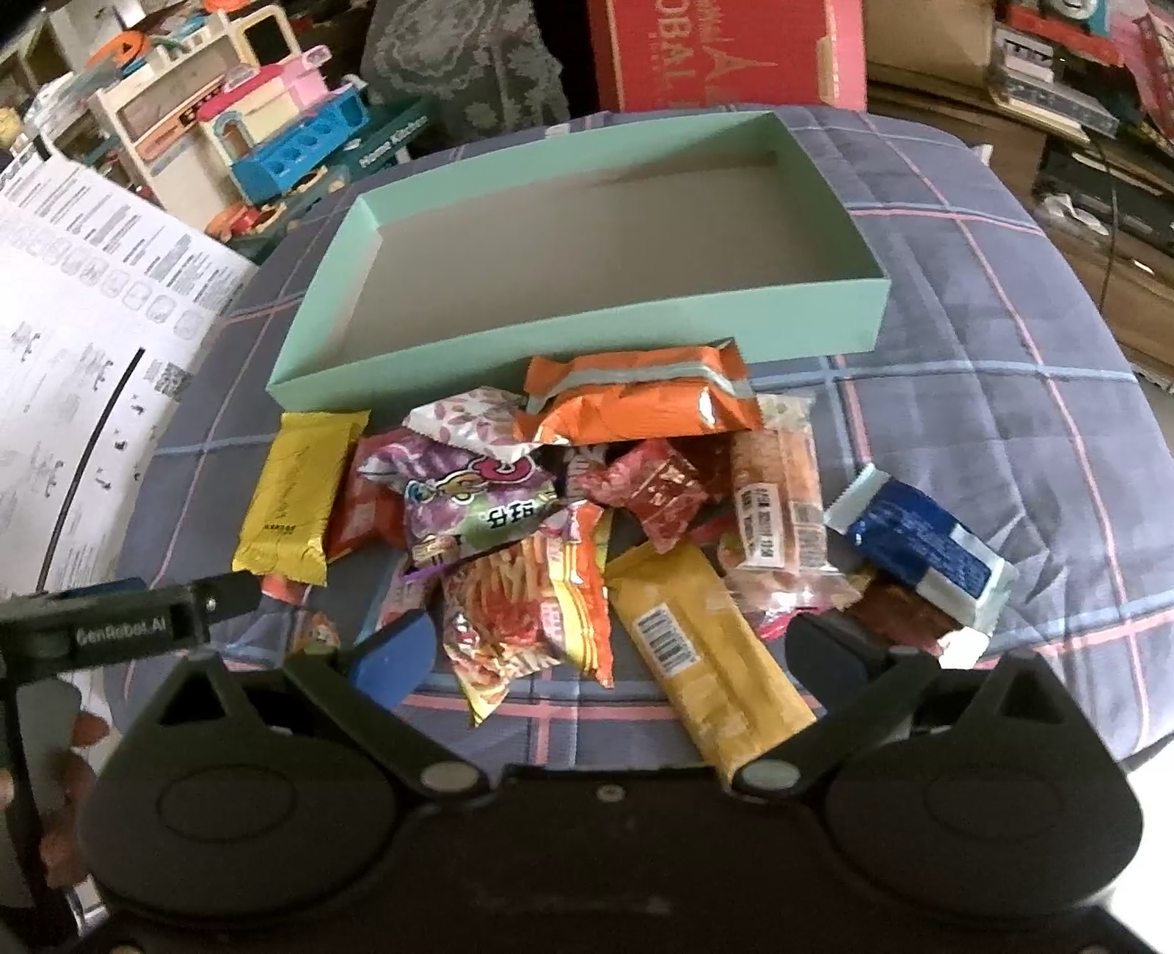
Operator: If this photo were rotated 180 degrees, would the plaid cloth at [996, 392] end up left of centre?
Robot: yes
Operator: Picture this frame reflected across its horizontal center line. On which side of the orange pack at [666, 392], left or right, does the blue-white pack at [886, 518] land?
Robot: right
